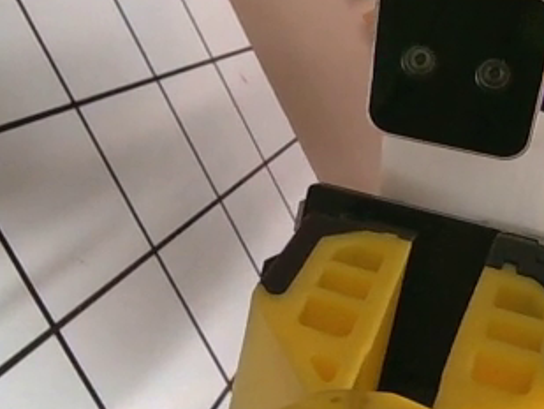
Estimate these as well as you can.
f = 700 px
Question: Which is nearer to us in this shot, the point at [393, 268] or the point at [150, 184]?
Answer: The point at [393, 268].

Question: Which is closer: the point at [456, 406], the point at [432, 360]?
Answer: The point at [456, 406].

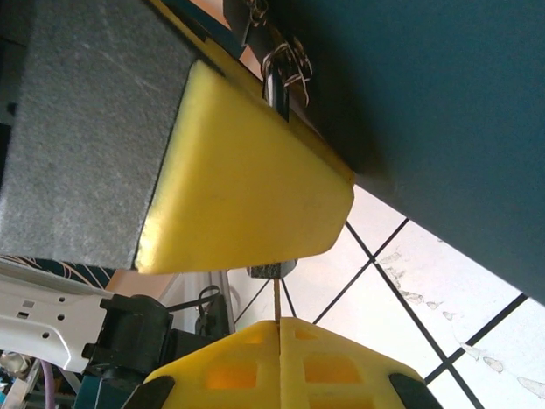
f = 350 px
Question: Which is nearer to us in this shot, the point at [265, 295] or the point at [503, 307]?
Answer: The point at [503, 307].

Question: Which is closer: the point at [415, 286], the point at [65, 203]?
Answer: The point at [65, 203].

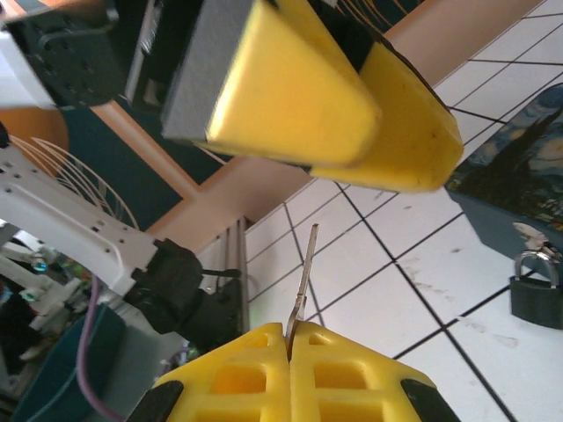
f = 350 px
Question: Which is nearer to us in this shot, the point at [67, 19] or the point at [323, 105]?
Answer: The point at [323, 105].

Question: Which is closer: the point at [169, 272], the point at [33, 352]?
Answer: The point at [169, 272].

